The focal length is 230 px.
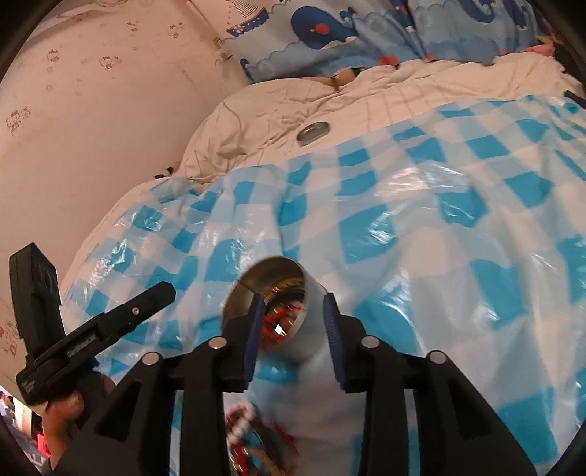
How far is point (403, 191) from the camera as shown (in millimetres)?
227

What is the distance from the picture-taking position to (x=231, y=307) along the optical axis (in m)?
0.219

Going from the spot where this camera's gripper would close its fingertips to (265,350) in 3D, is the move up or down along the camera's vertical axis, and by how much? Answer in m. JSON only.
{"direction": "down", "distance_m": 0.042}

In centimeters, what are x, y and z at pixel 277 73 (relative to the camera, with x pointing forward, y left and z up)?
(77.4, 7.4, 75.2)

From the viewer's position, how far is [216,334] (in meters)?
0.245

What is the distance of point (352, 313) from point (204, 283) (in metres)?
0.196

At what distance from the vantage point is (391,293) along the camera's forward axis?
15.4 cm

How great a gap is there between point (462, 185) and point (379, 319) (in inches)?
7.08

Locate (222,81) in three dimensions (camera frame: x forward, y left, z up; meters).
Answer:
(0.880, 0.370, 0.840)

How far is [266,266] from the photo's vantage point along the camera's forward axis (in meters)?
0.227

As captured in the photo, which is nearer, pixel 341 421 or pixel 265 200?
pixel 341 421

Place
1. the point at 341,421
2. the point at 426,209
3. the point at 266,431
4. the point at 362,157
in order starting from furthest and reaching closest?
1. the point at 362,157
2. the point at 426,209
3. the point at 266,431
4. the point at 341,421

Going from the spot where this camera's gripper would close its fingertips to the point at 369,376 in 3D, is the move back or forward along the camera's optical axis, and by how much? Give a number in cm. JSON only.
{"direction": "back", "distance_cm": 6.5}

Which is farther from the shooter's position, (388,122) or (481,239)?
(388,122)

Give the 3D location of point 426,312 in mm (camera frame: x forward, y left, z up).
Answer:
(132, -92, -47)

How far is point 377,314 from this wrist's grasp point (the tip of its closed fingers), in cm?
6.5

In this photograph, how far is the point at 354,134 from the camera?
0.447 m

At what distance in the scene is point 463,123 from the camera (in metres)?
0.245

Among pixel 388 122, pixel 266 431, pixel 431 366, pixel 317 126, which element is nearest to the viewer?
pixel 431 366

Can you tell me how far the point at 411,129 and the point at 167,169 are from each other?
86.7 centimetres

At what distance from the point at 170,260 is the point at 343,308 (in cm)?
36.8

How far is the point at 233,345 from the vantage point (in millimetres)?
79

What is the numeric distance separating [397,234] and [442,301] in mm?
88

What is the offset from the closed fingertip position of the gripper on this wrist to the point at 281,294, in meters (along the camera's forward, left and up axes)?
(0.098, 0.015, -0.014)

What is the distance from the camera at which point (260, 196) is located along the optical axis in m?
0.319

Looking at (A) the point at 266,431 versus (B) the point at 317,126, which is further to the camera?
(B) the point at 317,126

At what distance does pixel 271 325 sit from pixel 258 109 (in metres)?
0.830
